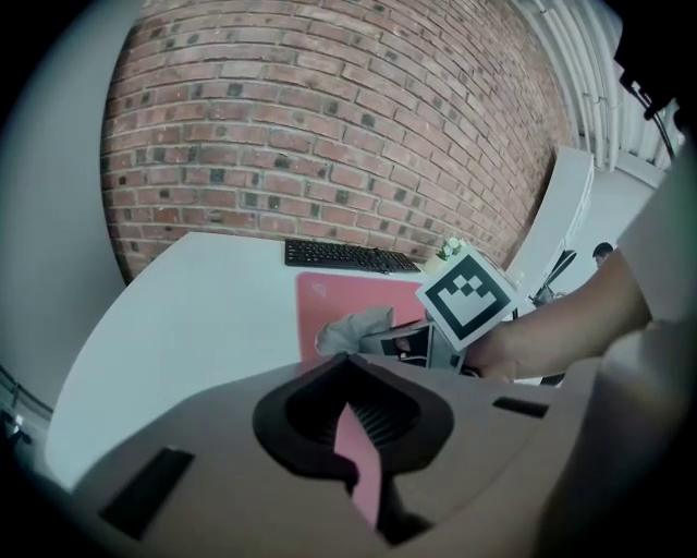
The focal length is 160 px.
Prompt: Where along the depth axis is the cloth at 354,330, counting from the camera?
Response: 22.5 cm

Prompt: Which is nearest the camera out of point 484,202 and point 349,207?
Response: point 349,207

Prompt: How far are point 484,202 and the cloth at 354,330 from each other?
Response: 87.6 cm

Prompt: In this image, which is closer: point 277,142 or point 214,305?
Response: point 214,305

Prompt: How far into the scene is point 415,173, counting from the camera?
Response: 47.4 cm

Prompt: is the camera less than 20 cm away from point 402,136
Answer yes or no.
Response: no

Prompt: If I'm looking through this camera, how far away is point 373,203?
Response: 50.3 cm

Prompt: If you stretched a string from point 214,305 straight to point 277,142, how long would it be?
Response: 40.9 cm

